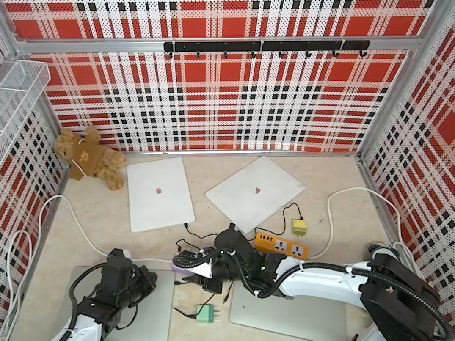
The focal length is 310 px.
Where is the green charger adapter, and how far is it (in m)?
(207, 312), 0.827 m
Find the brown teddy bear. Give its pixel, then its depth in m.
(86, 155), 1.117 m
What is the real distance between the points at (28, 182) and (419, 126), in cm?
125.1
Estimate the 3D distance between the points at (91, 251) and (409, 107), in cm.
111.9
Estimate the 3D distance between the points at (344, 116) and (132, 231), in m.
0.867
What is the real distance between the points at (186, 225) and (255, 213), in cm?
23.5
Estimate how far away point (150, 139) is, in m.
1.252
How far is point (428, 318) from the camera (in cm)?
45.5
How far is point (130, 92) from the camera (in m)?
1.066
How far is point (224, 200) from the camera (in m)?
1.108
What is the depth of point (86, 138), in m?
1.129
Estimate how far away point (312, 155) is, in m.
1.276
